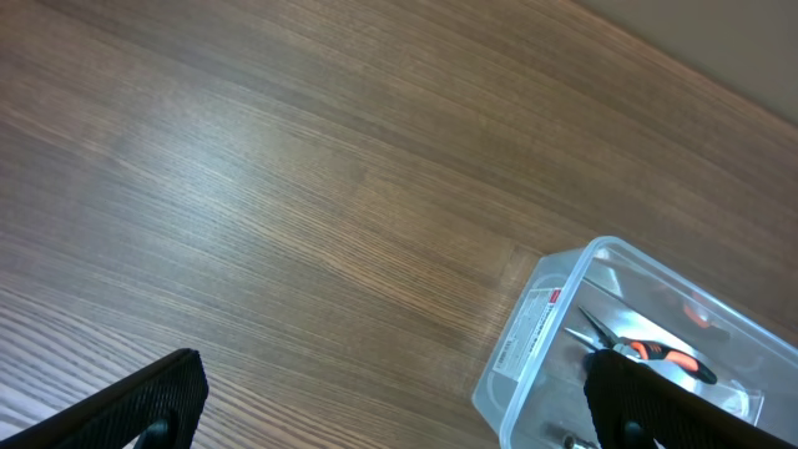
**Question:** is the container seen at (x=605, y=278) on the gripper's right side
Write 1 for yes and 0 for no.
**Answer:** 1

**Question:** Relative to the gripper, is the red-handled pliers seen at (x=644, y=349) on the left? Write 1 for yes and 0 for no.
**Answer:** 0

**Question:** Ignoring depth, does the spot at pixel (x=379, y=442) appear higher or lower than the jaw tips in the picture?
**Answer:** lower

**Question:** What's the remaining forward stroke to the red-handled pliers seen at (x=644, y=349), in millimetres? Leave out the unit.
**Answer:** 242

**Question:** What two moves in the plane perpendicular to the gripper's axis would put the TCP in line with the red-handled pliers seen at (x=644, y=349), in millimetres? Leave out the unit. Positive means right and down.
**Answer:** 247, 221

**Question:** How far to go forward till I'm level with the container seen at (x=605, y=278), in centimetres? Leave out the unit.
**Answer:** 27.8

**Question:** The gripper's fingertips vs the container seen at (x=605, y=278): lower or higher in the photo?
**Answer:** lower

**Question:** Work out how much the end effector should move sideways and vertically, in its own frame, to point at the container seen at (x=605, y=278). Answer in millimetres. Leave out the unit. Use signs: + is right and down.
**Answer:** 210, 158

